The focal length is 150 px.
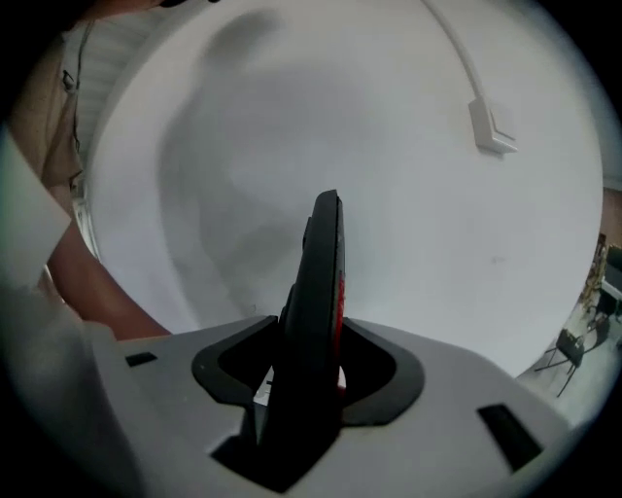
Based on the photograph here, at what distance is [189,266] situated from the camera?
1.104ft

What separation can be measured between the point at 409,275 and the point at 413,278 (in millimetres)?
12

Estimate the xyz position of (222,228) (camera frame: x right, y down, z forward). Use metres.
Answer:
(-0.188, -0.039, 0.278)

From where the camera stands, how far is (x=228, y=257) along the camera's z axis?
29.8 cm

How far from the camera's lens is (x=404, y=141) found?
6.95 inches

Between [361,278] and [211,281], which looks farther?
[211,281]

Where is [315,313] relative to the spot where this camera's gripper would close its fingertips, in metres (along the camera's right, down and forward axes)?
(0.009, -0.018, -0.035)

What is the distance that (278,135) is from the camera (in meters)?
0.206

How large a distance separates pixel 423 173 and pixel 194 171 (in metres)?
0.439

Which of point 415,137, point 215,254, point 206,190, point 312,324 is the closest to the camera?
point 312,324

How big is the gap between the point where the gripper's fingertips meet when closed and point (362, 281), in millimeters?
186

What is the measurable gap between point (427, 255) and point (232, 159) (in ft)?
1.302

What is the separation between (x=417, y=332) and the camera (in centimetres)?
27.9

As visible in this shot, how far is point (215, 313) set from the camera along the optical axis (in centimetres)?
37.6

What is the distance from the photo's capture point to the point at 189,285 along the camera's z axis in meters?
0.364

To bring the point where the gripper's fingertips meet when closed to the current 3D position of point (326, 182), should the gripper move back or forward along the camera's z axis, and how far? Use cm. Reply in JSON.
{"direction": "forward", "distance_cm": 11.3}

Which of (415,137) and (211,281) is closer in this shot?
(415,137)

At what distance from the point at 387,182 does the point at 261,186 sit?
20.7 cm

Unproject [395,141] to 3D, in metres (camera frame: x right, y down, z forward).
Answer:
(0.129, -0.162, 0.180)

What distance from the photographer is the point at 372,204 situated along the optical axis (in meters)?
0.218

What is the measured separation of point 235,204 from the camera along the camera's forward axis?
10.10 inches

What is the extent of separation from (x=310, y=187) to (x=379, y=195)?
0.362 ft

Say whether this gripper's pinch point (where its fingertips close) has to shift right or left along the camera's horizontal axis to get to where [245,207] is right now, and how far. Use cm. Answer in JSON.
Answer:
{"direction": "left", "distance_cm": 11.7}

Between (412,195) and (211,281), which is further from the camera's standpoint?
(211,281)

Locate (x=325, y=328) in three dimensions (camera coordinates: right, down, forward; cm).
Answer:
(0.6, 4.0, 6.6)

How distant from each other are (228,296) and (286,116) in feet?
1.340

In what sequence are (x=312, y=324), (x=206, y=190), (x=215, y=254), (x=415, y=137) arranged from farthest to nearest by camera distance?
(x=215, y=254) > (x=206, y=190) > (x=415, y=137) > (x=312, y=324)
